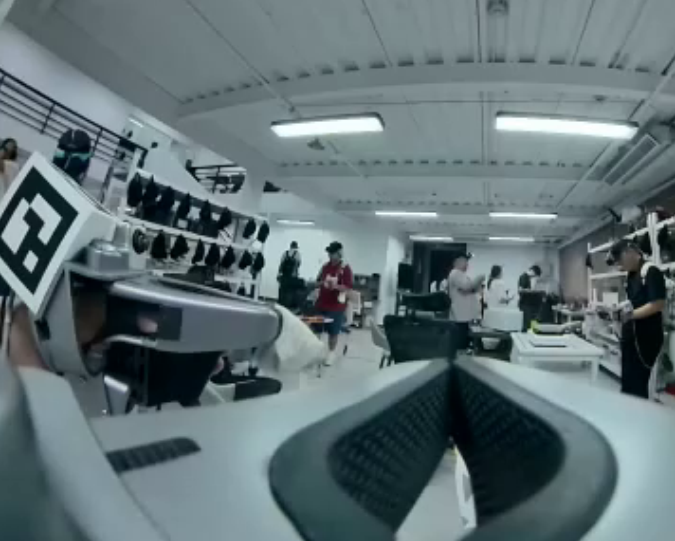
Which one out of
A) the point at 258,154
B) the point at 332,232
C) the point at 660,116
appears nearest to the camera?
the point at 660,116

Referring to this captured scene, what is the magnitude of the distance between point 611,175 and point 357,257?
4.253 m

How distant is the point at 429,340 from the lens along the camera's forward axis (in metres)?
1.555

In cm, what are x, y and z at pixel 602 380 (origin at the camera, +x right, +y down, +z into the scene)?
(302.3, 155.2, 245.4)

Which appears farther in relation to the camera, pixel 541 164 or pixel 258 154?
pixel 258 154

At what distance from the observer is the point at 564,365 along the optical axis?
1.750m

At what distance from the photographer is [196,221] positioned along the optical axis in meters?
3.288

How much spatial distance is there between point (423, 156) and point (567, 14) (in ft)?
8.695

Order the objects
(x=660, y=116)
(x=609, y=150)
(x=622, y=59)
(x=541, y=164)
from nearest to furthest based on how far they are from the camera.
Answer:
(x=622, y=59) → (x=660, y=116) → (x=609, y=150) → (x=541, y=164)

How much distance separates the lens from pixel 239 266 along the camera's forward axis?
3927 millimetres

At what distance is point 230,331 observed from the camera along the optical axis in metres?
0.179

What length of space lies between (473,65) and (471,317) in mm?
2860

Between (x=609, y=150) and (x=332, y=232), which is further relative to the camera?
(x=332, y=232)

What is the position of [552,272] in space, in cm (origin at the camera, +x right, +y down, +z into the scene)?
(349.9, 15.2, 386.2)

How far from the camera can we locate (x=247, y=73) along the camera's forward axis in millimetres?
2462

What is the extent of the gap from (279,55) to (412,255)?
3.805m

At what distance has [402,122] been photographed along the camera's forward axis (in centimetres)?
278.4

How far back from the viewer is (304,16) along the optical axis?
164.6 centimetres

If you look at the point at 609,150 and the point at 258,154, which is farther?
the point at 258,154

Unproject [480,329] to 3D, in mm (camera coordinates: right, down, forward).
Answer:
(1683, 779, 3209)

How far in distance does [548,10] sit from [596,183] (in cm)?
290.7

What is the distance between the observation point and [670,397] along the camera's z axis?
1342mm

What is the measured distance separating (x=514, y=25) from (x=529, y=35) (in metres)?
0.139
